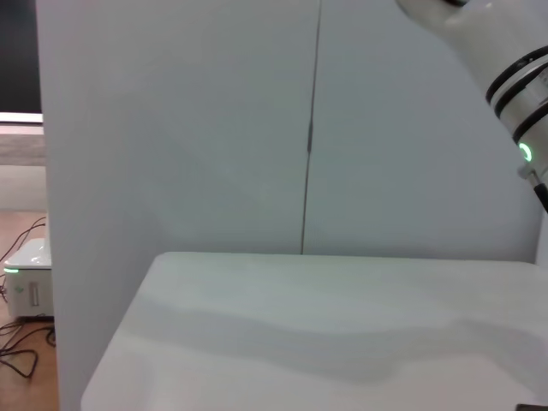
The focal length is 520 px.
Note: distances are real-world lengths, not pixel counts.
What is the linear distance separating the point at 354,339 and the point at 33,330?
1180 millimetres

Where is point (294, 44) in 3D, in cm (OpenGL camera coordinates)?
(1.9, 21.5, -68.6)

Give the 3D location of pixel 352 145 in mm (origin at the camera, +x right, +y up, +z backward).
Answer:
(102, 88, -731)

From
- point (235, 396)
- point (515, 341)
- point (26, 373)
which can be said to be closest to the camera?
point (235, 396)

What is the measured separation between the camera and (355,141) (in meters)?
0.730

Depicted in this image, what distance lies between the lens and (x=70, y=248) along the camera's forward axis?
732 millimetres

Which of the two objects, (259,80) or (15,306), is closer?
(259,80)

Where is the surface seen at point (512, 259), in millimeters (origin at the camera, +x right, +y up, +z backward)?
(357, -80, -804)

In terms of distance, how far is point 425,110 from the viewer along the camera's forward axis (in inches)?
28.66

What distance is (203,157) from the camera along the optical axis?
2.355 ft

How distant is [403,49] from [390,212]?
0.230 meters

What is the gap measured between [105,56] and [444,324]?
52.9 centimetres

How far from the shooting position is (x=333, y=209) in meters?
0.755

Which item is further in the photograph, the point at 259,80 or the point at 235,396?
the point at 259,80

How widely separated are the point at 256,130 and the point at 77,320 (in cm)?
37.8

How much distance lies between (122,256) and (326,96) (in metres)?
0.366

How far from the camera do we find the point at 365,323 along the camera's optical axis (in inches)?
22.13

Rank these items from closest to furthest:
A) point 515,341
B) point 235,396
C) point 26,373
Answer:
point 235,396 → point 515,341 → point 26,373

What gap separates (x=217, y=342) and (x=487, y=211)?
479mm

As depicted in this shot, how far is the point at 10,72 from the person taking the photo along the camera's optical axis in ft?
8.789

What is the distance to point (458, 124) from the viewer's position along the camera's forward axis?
738 millimetres

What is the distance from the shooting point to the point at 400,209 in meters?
0.765

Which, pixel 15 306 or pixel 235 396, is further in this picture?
pixel 15 306
